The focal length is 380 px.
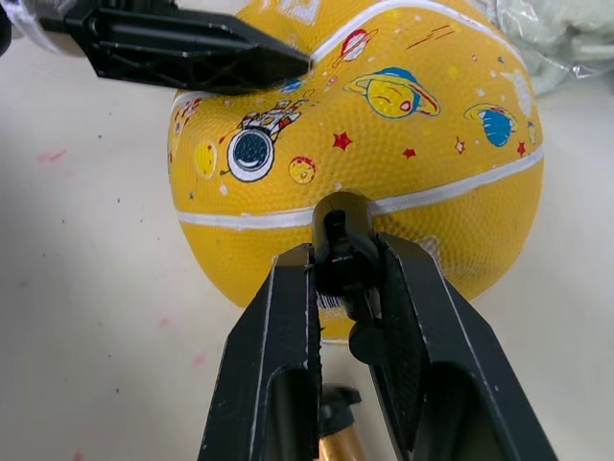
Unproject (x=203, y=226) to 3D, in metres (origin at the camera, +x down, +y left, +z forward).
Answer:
(0.000, 0.038, 0.140)

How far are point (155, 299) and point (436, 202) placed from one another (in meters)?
0.213

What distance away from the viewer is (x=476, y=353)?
0.061 meters

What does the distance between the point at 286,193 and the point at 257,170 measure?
0.013 meters

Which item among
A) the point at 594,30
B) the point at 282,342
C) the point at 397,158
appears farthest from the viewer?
the point at 594,30

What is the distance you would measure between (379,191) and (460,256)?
36 mm

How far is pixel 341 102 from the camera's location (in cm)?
11.9

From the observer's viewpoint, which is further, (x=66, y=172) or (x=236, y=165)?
(x=66, y=172)

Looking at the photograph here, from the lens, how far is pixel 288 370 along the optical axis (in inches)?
2.34

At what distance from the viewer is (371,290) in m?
0.093

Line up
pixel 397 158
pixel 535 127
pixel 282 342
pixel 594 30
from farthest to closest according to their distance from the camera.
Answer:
pixel 594 30
pixel 535 127
pixel 397 158
pixel 282 342

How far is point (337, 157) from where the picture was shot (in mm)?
115

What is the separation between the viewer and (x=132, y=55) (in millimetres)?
128

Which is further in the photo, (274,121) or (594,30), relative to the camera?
(594,30)

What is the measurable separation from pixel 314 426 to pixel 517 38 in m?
0.383

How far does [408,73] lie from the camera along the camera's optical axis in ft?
0.399

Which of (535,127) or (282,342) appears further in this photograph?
(535,127)

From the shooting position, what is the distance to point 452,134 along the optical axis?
0.395 feet

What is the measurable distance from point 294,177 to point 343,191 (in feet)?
0.054

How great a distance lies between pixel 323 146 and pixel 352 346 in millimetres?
59

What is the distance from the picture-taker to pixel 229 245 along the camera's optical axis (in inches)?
5.33

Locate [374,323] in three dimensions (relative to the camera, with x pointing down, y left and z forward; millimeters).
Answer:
(23, -17, 91)

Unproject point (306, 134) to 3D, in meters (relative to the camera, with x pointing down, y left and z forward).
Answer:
(-0.029, 0.000, 0.119)
